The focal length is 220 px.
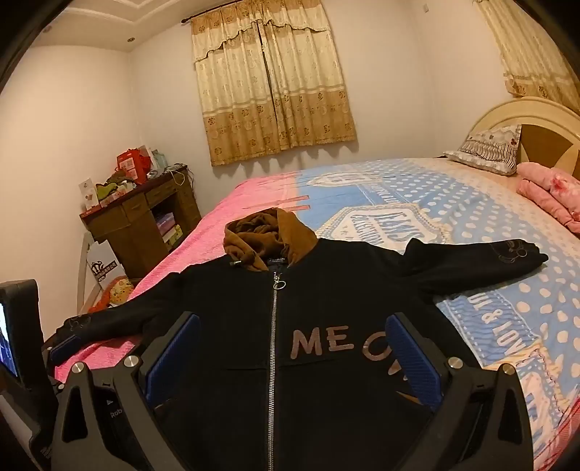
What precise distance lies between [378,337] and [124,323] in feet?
1.353

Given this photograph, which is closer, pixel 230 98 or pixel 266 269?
pixel 266 269

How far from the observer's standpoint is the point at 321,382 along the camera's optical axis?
0.213 m

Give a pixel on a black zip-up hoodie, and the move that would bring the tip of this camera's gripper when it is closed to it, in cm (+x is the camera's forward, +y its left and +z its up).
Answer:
[326,300], offset (20.0, -5.0, -3.9)

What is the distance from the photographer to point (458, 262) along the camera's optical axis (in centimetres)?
31.0

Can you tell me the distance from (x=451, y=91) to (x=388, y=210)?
1.736m

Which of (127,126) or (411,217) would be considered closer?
(411,217)

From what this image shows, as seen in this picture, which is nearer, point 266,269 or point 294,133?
point 266,269

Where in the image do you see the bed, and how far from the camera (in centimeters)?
[471, 203], 52.0 centimeters

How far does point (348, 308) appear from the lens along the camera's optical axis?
0.993 feet

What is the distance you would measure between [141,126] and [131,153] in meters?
0.597

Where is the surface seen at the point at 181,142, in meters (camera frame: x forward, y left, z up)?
(1.881, 1.120, 1.085)

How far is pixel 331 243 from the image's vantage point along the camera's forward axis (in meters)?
0.444

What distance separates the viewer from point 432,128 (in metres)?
1.567

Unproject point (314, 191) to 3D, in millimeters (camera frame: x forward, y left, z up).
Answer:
(853, -87, 230)

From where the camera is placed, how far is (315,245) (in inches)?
17.40

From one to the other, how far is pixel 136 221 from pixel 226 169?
40.70 inches

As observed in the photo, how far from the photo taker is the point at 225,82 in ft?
5.102

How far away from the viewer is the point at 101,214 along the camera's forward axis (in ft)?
3.829
